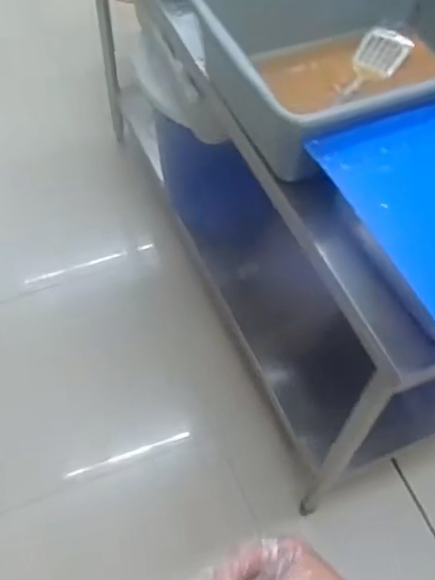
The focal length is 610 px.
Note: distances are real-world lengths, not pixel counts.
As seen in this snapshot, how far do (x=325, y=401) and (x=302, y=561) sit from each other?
34.70 inches

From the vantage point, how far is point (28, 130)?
97.71 inches

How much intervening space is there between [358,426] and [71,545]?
0.95 m

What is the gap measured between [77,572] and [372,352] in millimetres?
1176

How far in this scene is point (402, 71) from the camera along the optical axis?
103.5 cm

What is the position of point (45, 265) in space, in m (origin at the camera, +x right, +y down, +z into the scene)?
(-0.693, -0.096, 2.479)

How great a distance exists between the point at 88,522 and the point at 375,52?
4.337ft

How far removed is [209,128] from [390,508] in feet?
3.28

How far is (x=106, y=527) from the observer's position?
161.8 centimetres

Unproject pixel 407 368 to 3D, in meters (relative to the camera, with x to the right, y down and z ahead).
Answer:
(0.247, 0.103, 0.787)

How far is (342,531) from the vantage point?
149.4 centimetres

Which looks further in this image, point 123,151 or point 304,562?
point 123,151

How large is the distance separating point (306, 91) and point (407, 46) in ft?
0.60

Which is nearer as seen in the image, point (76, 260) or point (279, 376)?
point (279, 376)

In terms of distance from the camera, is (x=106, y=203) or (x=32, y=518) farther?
(x=106, y=203)

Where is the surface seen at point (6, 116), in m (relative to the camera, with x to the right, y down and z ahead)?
(-0.824, -0.673, 2.448)

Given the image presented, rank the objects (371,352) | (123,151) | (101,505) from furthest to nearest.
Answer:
(123,151)
(101,505)
(371,352)

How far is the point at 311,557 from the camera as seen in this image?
46.6 centimetres

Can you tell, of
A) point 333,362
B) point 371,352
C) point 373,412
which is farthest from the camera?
point 333,362

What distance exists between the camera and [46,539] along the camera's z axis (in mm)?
1560

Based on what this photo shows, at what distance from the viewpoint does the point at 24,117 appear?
8.113 ft

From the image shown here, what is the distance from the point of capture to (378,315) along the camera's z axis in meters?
0.80

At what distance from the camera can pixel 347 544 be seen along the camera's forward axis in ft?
4.86
